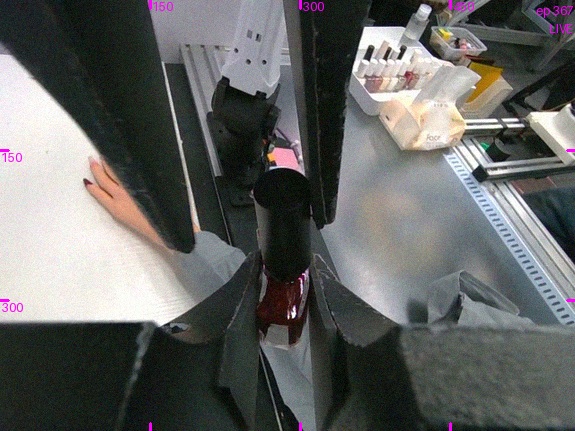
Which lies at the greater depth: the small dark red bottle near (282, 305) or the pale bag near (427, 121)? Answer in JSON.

{"value": "pale bag"}

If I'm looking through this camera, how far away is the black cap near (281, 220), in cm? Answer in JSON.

{"value_cm": 9.4}

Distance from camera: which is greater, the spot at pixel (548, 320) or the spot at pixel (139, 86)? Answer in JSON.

{"value": "spot at pixel (548, 320)"}

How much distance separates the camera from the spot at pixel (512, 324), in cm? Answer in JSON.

{"value_cm": 41.7}

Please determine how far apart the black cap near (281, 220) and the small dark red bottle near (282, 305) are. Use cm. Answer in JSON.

{"value_cm": 3.7}

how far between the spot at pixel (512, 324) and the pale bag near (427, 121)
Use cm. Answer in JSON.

{"value_cm": 38.8}

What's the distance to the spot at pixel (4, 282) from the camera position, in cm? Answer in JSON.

{"value_cm": 37.4}

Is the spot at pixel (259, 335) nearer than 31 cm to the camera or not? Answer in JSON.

{"value": true}

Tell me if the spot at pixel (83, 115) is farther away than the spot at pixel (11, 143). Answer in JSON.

{"value": false}

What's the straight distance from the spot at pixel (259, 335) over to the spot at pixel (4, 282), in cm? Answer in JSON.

{"value_cm": 38.7}

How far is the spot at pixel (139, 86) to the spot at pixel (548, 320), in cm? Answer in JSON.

{"value_cm": 65.4}

